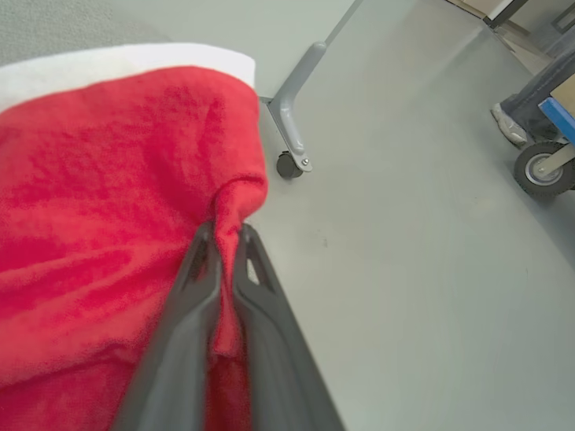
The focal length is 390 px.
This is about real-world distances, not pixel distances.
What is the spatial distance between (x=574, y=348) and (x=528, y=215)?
482mm

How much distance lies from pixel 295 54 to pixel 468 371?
0.71 meters

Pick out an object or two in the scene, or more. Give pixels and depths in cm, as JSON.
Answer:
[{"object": "metal leg", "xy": [288, 90], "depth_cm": 86.0}, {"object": "caster", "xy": [288, 165], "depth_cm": 87.0}]

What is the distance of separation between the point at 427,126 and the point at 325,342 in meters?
1.01

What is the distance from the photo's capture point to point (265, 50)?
0.75 m

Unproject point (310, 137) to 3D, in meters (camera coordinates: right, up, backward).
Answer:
(0.058, 0.202, -1.026)

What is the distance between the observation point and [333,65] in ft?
4.38

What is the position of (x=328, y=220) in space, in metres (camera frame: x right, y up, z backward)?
(0.086, -0.011, -0.872)

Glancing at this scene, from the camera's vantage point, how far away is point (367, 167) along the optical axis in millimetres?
1076

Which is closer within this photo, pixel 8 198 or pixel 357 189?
pixel 8 198

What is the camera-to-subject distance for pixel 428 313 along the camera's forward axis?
2.849 feet

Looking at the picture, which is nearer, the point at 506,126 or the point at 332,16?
the point at 332,16

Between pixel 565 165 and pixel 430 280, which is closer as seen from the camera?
pixel 430 280

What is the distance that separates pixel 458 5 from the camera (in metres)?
3.02

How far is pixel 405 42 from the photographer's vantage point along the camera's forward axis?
188.0cm

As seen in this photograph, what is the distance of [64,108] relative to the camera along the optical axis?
0.302 ft

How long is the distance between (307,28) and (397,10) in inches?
65.86

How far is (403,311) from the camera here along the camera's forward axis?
828mm
